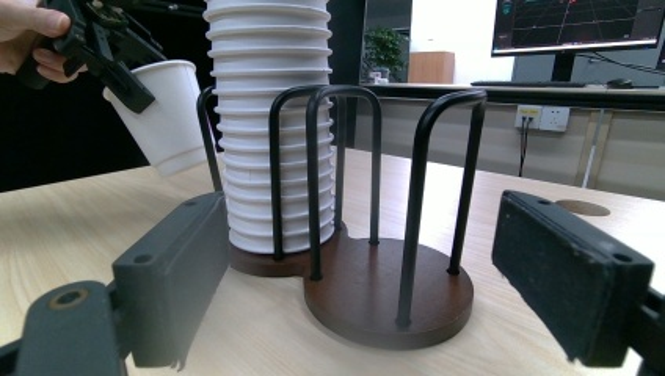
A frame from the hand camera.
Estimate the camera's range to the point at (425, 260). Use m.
0.24 metres.

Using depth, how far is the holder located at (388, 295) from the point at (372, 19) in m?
5.20 metres.

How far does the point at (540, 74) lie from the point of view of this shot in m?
2.95 metres.

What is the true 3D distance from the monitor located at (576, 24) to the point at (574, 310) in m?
1.84 metres.

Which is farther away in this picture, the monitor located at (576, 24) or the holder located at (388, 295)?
The monitor.

